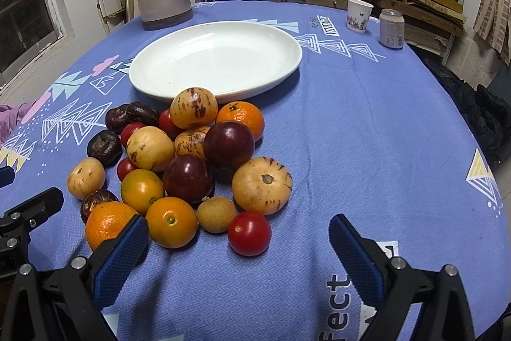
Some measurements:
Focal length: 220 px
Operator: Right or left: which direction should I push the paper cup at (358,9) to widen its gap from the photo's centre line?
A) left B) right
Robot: B
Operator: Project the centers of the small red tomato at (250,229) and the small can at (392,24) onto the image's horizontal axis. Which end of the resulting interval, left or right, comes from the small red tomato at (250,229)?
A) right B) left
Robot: B
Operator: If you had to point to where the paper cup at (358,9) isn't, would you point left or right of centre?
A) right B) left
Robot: B
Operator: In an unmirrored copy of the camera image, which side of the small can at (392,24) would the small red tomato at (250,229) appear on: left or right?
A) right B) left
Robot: B
